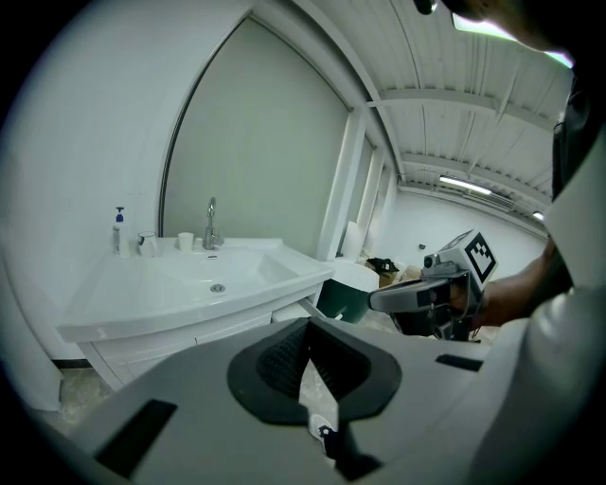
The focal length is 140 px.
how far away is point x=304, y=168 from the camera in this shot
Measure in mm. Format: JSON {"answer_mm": 1249}
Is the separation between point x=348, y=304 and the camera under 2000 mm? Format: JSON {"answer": true}
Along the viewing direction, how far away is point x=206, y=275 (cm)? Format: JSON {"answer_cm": 60.3}
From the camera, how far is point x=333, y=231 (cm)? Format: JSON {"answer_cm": 170.4}
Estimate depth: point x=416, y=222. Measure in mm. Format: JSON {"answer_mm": 3553}
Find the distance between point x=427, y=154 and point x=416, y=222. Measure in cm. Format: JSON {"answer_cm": 197.0}
